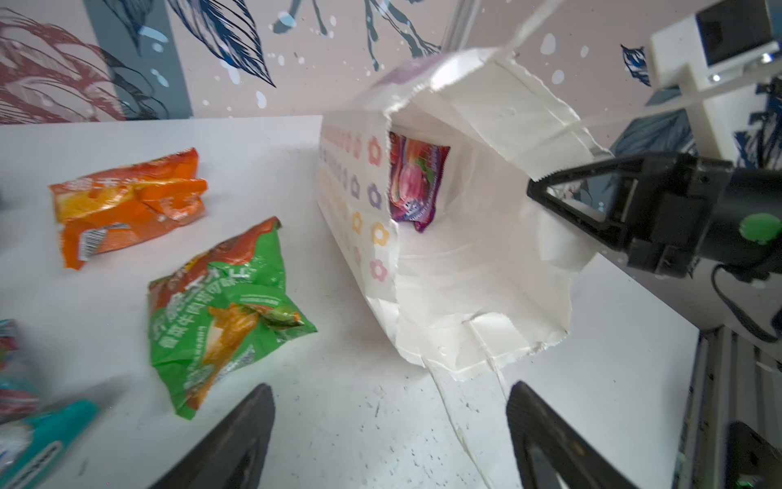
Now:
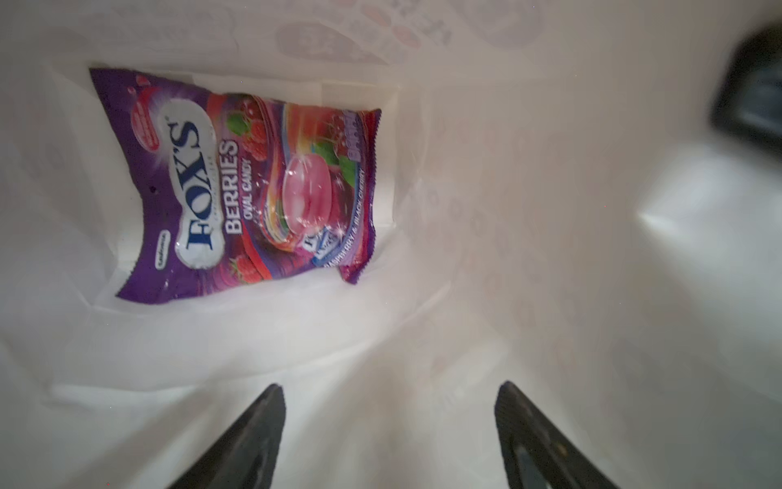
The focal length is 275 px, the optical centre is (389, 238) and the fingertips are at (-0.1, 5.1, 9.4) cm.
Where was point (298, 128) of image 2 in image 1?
[411, 151]
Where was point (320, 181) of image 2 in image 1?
[416, 177]
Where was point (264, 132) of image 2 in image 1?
[396, 150]
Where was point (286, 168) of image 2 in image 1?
[403, 168]
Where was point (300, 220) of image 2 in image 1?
[405, 194]
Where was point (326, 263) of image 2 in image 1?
[411, 217]
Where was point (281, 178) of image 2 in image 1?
[400, 172]
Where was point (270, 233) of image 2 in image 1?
[392, 196]
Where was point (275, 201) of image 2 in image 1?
[396, 183]
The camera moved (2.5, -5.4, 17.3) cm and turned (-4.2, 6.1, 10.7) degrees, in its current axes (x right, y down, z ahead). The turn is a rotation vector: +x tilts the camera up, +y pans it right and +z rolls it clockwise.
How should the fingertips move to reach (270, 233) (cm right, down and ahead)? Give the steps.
In image 1: (392, 196)
Lens distortion: small
With the camera's turn undone = (392, 196) rotated by (4.2, -6.1, -10.7) degrees = (353, 178)
Disparity in x = 353 − 270 = 83 px
Pixels from centre = 353 − 389 = -36 px
Depth = (focal length × move right − pixels from centre × move ahead) ÷ disparity = (275 × 2.5 − (-36) × 17.3) ÷ 83 = (687.5 − (-622.8)) ÷ 83 = 1310.3 ÷ 83 = 15.8 cm
Right of the camera = (x − centre x) × depth ÷ focal length = (270 − 389) × 15.8 ÷ 275 = -6.8 cm
Down from the camera = (y − centre y) × depth ÷ focal length = (233 − 238) × 15.8 ÷ 275 = -0.3 cm
Offset = (right, down, depth) − fingertips = (-6.8, -0.3, 15.8) − (-0.1, 5.1, 9.4) = (-6.7, -5.4, 6.4) cm
Between the fingers? no
